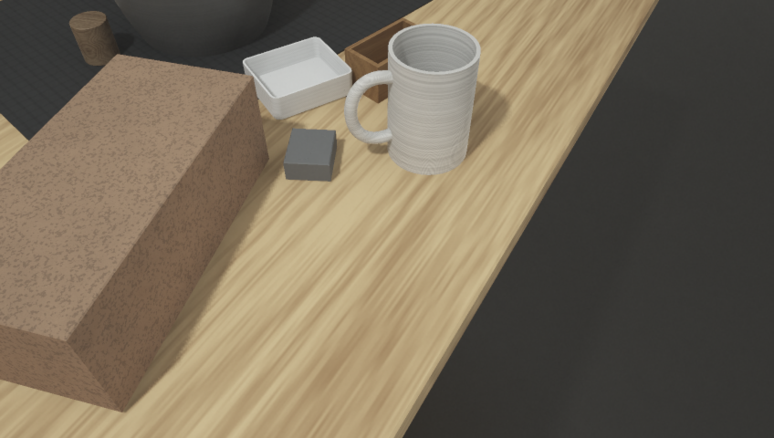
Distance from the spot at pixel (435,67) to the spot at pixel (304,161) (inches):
5.2
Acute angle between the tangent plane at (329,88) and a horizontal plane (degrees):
90
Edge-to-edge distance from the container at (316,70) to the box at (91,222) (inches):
2.0
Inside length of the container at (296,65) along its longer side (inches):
3.0
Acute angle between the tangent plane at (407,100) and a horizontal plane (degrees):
90
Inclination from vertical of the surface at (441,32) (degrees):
0
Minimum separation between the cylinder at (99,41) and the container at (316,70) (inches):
5.5
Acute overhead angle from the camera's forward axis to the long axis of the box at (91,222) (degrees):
14
